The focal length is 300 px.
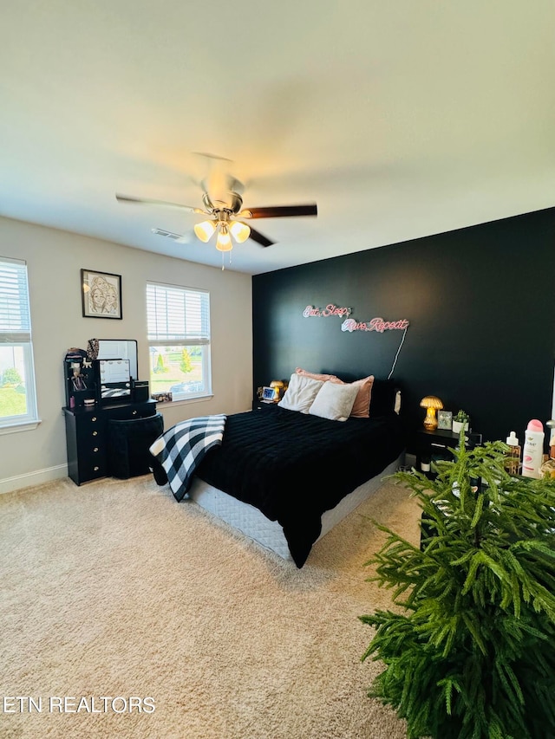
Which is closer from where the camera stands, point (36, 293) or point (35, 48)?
point (35, 48)

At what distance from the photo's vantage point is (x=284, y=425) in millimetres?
3086

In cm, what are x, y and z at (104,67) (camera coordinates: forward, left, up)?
(133, 75, 132)

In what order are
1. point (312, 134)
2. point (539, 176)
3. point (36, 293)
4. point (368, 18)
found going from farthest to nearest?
point (36, 293)
point (539, 176)
point (312, 134)
point (368, 18)

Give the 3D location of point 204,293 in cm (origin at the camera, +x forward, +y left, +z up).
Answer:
(455, 109, 114)

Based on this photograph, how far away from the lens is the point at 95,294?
3.46 meters

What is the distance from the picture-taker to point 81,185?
7.47 feet

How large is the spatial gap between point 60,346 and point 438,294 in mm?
4134

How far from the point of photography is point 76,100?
4.93 ft

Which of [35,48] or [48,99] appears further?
[48,99]

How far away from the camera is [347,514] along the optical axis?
258 centimetres

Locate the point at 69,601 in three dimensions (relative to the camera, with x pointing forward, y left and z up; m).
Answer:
(1.73, 1.18, -1.32)

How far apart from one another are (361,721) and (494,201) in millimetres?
3439

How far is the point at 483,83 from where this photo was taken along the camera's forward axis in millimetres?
1391

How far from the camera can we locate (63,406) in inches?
130

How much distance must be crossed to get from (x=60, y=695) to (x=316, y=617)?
1.19 metres

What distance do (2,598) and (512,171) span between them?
417 cm

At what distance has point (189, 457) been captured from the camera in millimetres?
2617

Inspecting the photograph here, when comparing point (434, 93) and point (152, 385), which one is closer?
point (434, 93)

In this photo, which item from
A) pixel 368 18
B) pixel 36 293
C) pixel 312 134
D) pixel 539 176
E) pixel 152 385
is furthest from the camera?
pixel 152 385

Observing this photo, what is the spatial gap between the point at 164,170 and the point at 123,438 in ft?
8.26

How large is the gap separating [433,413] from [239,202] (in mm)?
2865

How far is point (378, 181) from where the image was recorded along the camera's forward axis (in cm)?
219
